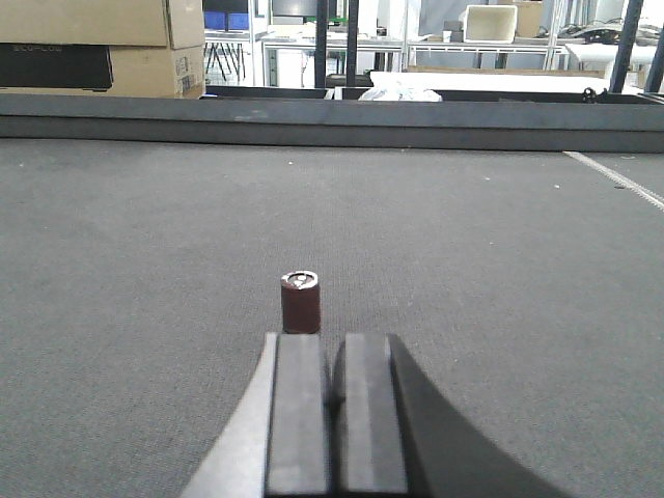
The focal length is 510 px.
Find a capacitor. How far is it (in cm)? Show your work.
Pixel: (299, 301)
Opposite edges: (281, 303), (319, 302)
Size in pixels = sqrt((319 - 281)^2 + (303 - 302)^2) = 38 px
Actual size ≈ 2.9 cm
Depth = focal length * actual size / size in pixels = 510 * 2.9 / 38 = 38.9 cm
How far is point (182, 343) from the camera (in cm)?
37.7
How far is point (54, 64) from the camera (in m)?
0.900
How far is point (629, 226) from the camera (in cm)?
59.6
